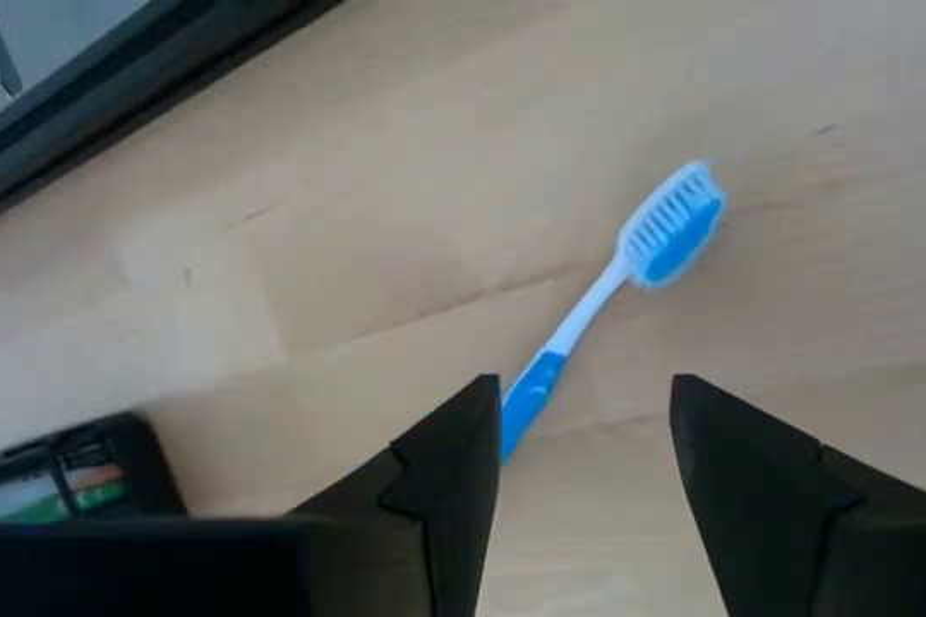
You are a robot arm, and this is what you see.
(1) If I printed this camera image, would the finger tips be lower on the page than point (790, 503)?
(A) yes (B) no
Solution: B
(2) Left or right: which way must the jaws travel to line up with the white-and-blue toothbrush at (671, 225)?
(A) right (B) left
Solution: A
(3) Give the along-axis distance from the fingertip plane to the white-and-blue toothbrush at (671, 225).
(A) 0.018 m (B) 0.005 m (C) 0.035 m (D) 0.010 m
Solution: C
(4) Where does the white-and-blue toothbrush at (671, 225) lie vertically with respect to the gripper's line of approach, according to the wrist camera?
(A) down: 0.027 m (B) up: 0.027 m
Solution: B
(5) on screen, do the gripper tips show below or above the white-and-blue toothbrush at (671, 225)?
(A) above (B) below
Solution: B
